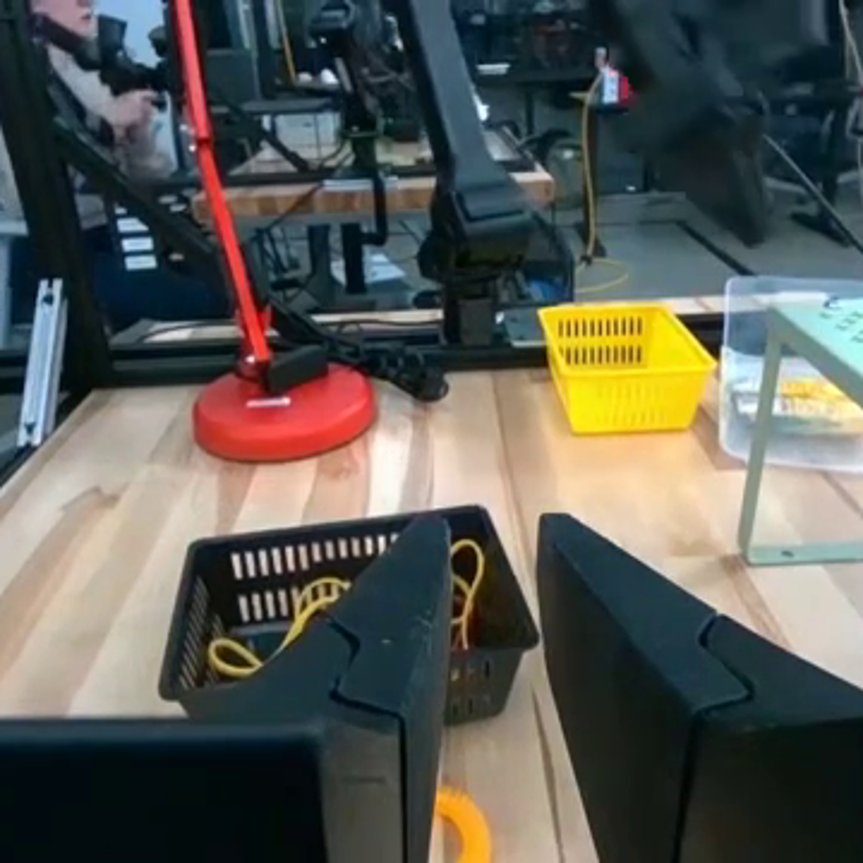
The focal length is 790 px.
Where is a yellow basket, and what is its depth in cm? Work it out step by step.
Pixel: (646, 375)
Endpoints: (552, 369), (713, 369)
Apparent size = 713 − 552 = 161 px
Real size ≈ 11.6 cm
Depth = focal length × real size ÷ apparent size = 790 × 11.6 ÷ 161 = 56.9 cm
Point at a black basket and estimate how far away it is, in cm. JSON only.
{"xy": [240, 576], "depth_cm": 40.4}
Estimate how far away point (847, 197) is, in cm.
401.9
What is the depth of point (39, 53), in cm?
62.6
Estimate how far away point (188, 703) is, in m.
0.307
